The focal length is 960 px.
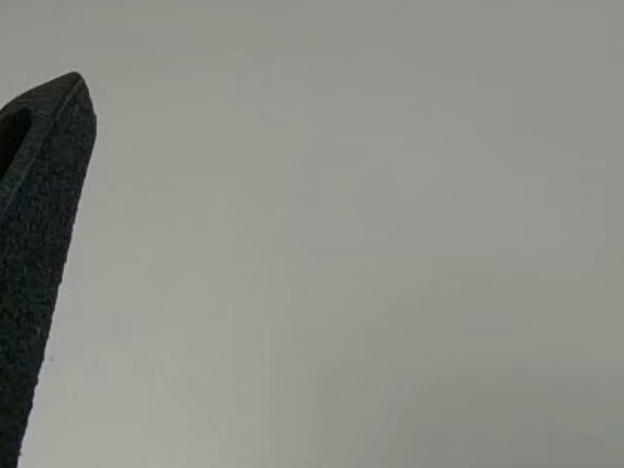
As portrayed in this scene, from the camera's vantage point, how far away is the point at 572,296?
0.874ft

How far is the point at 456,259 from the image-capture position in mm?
280

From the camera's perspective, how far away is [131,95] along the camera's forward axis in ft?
1.143

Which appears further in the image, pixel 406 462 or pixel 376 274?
pixel 376 274

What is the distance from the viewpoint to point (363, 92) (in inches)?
13.27

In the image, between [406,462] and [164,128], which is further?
[164,128]

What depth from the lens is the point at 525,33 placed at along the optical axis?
0.352 metres

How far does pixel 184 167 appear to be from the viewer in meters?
0.319

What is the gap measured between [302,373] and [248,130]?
10.2cm

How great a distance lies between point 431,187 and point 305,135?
5.0 centimetres

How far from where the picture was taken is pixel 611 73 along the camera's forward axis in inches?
13.02

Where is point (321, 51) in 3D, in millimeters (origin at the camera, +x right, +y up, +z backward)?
(4, 69, -356)

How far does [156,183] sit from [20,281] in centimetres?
21.7

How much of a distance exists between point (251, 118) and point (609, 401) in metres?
0.155

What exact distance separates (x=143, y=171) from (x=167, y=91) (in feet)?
0.136

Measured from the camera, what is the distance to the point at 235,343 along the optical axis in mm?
269

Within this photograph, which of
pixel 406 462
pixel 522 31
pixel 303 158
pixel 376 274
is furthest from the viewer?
pixel 522 31

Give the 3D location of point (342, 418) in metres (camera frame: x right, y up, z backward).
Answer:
(0.008, -0.046, -0.249)

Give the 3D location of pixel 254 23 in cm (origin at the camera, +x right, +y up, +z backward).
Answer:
(-2.2, 8.3, -37.3)

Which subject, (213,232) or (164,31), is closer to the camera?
(213,232)

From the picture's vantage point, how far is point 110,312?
281 mm

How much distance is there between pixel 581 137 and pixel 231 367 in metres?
0.137

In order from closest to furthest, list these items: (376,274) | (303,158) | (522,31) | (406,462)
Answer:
(406,462) → (376,274) → (303,158) → (522,31)
